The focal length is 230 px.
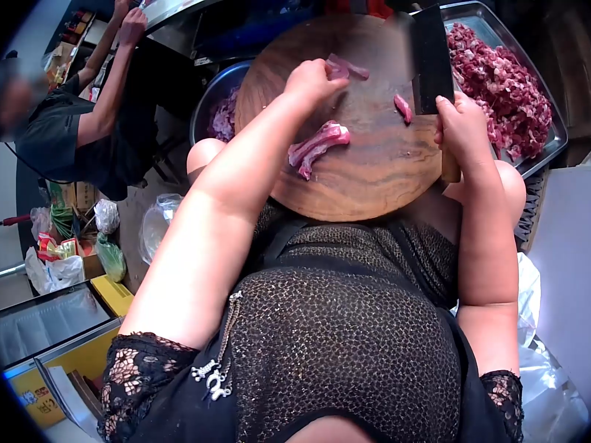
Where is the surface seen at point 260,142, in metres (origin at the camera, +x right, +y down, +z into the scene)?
(-0.044, -0.096, 0.265)

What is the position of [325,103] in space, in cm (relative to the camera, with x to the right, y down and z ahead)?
(5.4, -22.5, 38.9)

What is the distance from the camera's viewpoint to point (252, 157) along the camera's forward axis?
0.253 metres

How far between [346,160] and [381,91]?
156 mm

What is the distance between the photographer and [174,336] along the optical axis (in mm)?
138

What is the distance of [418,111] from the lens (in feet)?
0.988

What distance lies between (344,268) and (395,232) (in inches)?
5.70

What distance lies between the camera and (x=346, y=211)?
40.2cm

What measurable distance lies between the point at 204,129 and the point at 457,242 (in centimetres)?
93.2

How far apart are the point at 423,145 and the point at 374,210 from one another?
153mm

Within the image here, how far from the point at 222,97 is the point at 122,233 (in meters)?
1.164

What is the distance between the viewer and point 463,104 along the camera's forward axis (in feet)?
0.656

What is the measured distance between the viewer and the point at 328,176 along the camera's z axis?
0.408 meters

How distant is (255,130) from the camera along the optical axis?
0.898 feet

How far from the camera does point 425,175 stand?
348 millimetres

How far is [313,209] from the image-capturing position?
42.5 centimetres

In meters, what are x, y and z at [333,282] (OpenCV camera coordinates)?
(0.037, 0.061, 0.219)

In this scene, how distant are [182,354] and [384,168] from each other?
1.292ft
